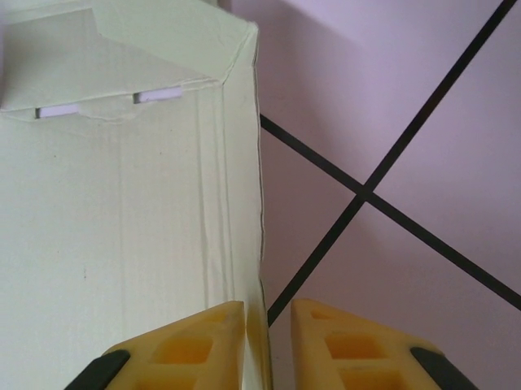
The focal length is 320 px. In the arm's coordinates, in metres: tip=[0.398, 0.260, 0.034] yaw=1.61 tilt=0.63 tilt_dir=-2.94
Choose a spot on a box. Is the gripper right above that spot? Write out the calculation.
Box: pixel (122, 204)
Where the gripper would land: (274, 304)
Gap right in the image ≈ -0.059 m
Gap up in the image ≈ 0.038 m
Image right, in the arm's axes = (cos(yaw), sin(yaw)) = (cos(1.61), sin(1.61)) = (-0.039, 0.999)
Image up, in the arm's axes = (-sin(yaw), cos(yaw)) = (-0.999, -0.039)
Move = gap right × image right + gap up × image up = -0.059 × (-0.039, 0.999) + 0.038 × (-0.999, -0.039) = (-0.036, -0.060) m
New position = tip + move = (0.398, 0.260) + (-0.036, -0.060) = (0.362, 0.200) m
Length of the move = √((-0.036)² + (-0.060)²) = 0.070 m
Lined up (within 0.02 m)? 0.070 ≥ 0.02, so no
